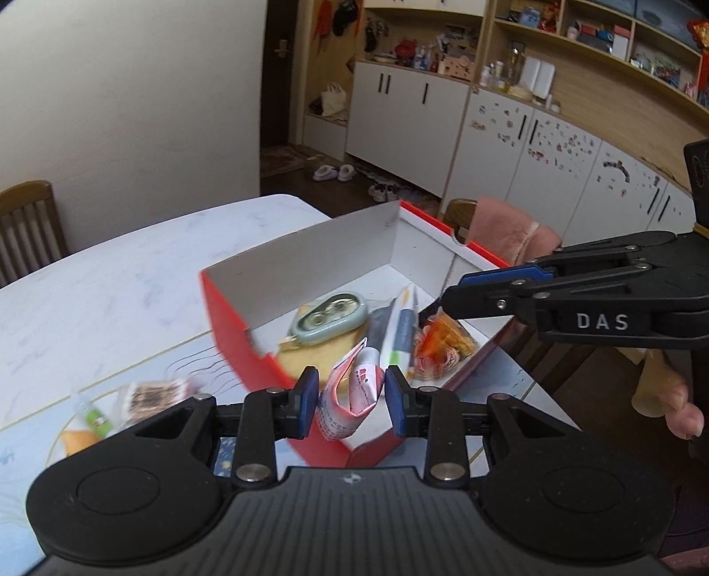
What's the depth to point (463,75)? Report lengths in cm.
I'd estimate 170.6 centimeters.

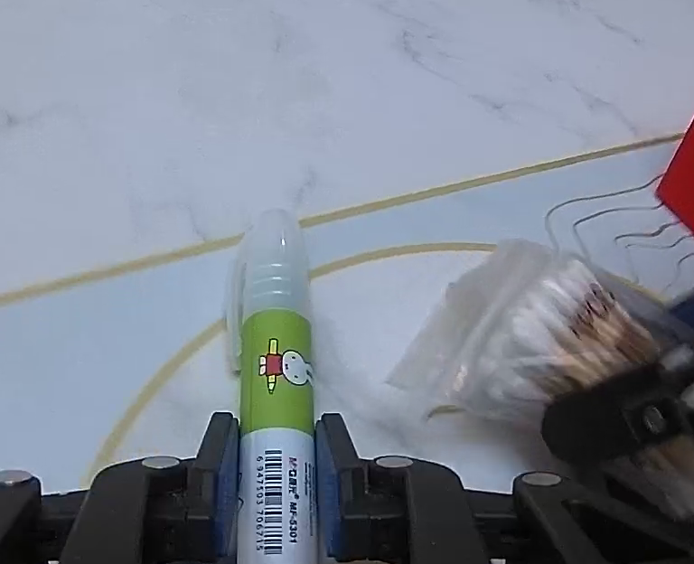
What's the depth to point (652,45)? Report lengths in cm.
I'd estimate 38.3 centimeters.

